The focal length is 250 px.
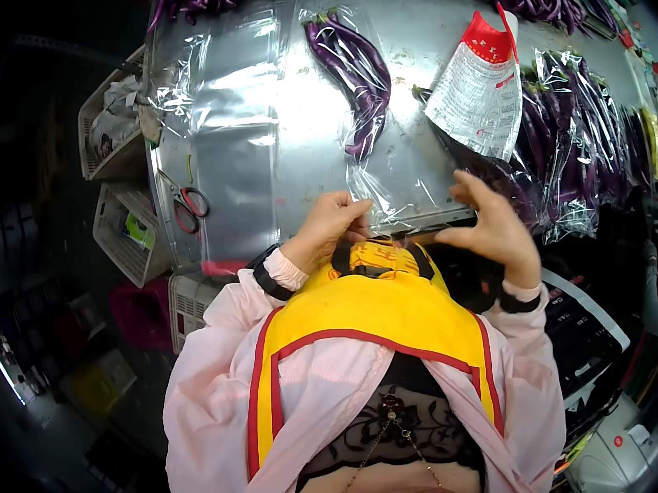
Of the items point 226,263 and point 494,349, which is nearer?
point 494,349

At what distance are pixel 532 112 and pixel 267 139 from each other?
21.66 inches

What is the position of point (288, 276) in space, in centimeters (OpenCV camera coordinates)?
(-5.7, 4.1, 34.9)

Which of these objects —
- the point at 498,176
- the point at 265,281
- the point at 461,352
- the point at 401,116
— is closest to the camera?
the point at 461,352

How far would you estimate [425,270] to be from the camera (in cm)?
39.2

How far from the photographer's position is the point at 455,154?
0.444m

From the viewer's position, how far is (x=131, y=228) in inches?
62.44

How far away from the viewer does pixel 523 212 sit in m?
0.395

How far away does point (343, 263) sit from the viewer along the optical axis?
0.389 m

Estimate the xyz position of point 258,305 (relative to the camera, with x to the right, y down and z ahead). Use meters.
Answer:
(-0.099, 0.081, 0.339)

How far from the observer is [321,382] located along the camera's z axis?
160 millimetres

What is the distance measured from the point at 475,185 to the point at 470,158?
0.191 meters

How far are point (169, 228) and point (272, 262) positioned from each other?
39.3cm

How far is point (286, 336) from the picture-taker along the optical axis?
215 millimetres

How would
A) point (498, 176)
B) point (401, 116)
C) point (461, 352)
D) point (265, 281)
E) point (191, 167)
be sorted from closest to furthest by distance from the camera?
point (461, 352), point (265, 281), point (498, 176), point (401, 116), point (191, 167)

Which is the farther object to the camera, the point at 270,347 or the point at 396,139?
the point at 396,139

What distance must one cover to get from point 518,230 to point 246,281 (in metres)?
0.366

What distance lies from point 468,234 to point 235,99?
0.510 metres

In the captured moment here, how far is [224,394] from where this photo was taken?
170 mm

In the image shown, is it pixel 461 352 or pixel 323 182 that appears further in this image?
pixel 323 182

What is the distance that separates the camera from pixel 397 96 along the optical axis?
17.45 inches

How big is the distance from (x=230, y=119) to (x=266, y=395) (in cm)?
49.6

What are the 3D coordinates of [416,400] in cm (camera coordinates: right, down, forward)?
(6.8, 12.2, 16.5)
